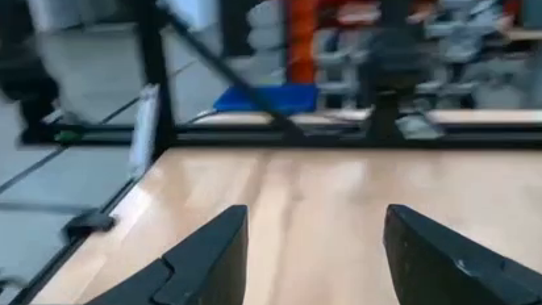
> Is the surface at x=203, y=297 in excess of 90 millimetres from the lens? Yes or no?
No
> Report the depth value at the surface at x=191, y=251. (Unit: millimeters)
77 millimetres
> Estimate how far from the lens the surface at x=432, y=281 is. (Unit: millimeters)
81 millimetres
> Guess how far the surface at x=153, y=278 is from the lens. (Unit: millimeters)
68 millimetres
